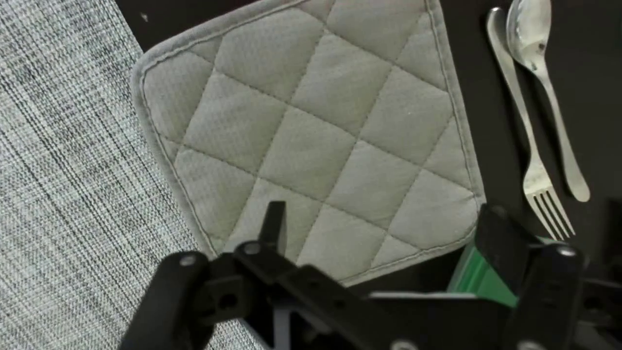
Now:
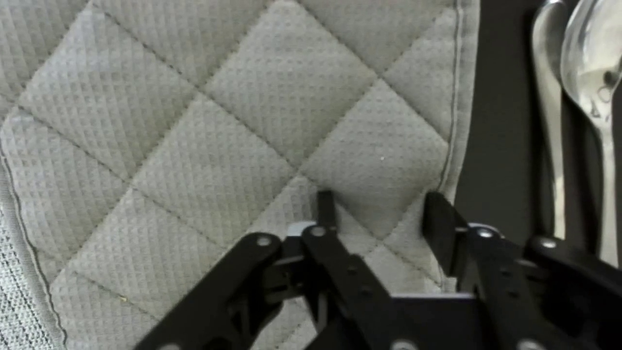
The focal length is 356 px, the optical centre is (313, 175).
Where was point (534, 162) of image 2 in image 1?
[507, 107]
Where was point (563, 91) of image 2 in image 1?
[514, 60]
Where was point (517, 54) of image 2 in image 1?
[480, 44]
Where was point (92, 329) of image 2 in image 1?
hidden
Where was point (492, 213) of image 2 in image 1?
[488, 147]
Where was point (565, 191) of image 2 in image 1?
[531, 122]
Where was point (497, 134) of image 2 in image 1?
[480, 95]
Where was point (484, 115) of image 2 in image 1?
[469, 86]
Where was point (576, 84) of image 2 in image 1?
[520, 55]
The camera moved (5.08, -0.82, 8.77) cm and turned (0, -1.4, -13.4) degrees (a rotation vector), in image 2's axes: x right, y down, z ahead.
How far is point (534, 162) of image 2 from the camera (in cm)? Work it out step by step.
In image 1: (507, 107)
Lens distortion: small
With the camera's turn undone = (507, 107) rotated by (0, 1.4, 13.4) degrees = (529, 155)
Disparity in y = 155 - 162 = -7 px, too small to triangulate
Depth ≈ 16.8 cm
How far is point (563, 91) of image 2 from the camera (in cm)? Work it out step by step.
In image 1: (514, 60)
Lens distortion: small
With the camera's turn undone = (514, 60) rotated by (0, 1.4, 13.4) degrees = (547, 110)
Disparity in y = 110 - 91 = 19 px
Pixels from centre = 110 - 175 = -65 px
Depth = (focal length * move down - pixels from centre * move ahead) / disparity = (356 * (-0.82) - (-65) * 8.77) / 19 = (-291.92 - (-570.05)) / 19 = 278.13 / 19 = 14.6 cm
